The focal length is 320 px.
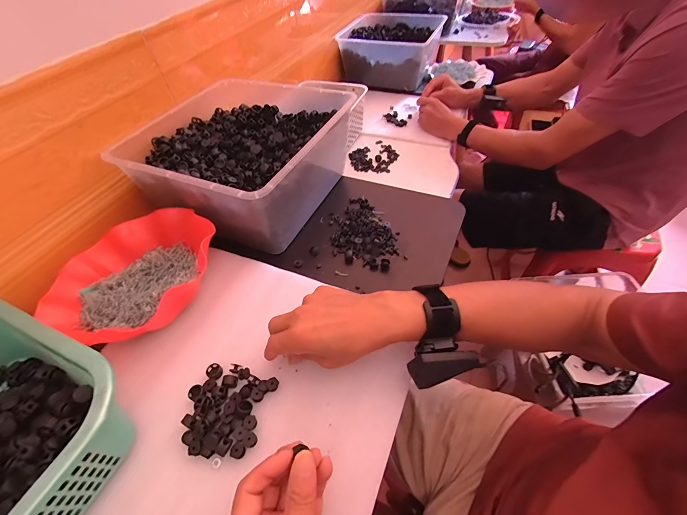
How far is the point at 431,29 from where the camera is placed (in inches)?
46.36

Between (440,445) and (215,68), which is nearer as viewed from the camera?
(440,445)

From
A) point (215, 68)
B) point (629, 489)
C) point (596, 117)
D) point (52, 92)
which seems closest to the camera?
point (629, 489)

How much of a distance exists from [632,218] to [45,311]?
1157 millimetres

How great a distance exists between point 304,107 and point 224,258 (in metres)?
0.332

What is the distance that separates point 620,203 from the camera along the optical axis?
794 mm

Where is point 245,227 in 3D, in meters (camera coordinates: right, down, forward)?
(-0.145, -0.044, 0.471)

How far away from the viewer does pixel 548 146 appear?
699 mm

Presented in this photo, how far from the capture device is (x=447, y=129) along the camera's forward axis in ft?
2.823

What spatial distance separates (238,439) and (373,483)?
13.9 cm

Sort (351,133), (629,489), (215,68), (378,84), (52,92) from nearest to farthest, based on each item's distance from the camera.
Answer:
(629,489) < (52,92) < (351,133) < (378,84) < (215,68)

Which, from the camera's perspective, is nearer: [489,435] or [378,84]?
[489,435]

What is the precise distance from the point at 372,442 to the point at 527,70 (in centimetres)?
184.1

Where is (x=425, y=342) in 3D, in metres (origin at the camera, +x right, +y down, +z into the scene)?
(0.086, 0.090, 0.334)

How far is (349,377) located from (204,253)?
239 mm

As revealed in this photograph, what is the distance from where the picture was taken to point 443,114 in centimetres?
84.1

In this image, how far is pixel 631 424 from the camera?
0.958 ft

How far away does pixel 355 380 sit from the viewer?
35.6 centimetres

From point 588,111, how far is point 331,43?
81.6 centimetres

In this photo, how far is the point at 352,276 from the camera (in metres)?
0.467

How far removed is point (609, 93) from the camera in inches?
23.97

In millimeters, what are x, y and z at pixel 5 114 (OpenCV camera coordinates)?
(-406, -171, 381)

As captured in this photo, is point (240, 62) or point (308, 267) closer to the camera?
point (308, 267)
